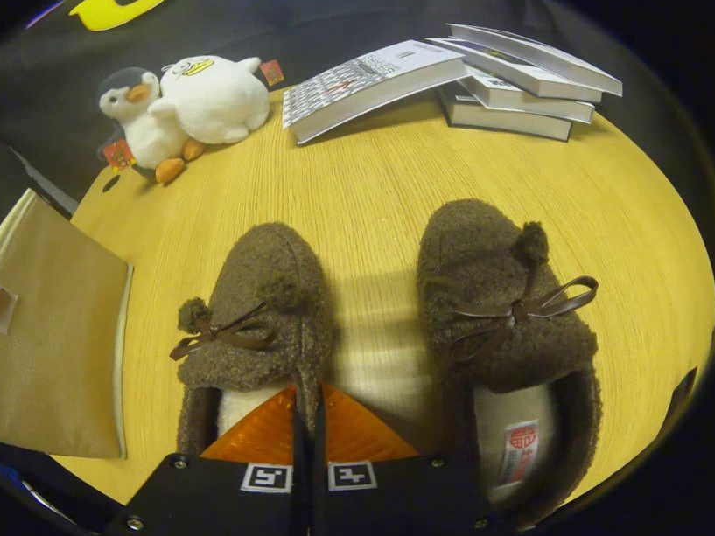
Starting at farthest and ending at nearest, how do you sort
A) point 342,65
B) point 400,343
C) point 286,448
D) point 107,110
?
1. point 342,65
2. point 107,110
3. point 400,343
4. point 286,448

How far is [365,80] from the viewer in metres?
0.28

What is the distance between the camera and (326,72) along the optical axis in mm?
361

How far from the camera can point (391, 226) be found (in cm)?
23.6

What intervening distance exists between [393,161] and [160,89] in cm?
37.2

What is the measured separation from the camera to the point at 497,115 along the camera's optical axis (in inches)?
10.28

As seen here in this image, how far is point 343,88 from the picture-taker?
11.29 inches

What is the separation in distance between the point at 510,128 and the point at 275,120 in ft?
1.12

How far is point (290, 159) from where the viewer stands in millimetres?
315

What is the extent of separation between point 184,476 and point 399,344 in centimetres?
15.6

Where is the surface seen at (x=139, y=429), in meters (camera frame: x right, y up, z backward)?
(-0.205, -0.185, -0.176)

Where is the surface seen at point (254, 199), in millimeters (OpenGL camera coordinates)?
(-110, 87, -290)

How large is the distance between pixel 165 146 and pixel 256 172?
0.18 meters

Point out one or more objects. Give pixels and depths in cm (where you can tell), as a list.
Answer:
- tan fabric storage box [43,344]
- white plush toy [213,95]: 29.6 cm
- wooden table [371,187]: 26.4 cm
- plush penguin [139,121]: 27.6 cm

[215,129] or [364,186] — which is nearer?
[364,186]

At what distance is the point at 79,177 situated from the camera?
1.872 feet

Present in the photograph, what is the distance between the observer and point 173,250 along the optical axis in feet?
0.93

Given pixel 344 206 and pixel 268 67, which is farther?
pixel 268 67
